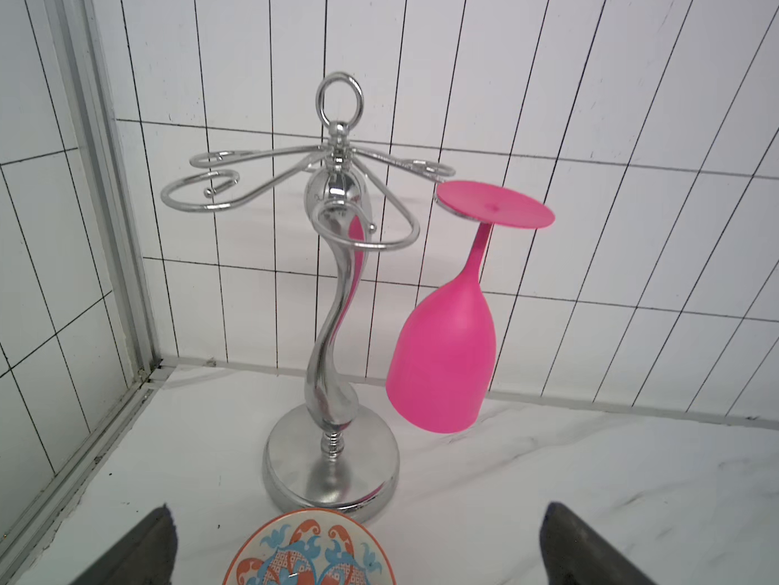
How far across, left or right, is the patterned bowl at pixel <307, 579> from the jaws?
Answer:
Left: 1.1 in
In the image, to point at the patterned bowl at pixel <307, 579>, up or down for the end effector?
Answer:
Down
Checking: how far is the patterned bowl at pixel <307, 579> from my camera right now?
Answer:
11.8 in
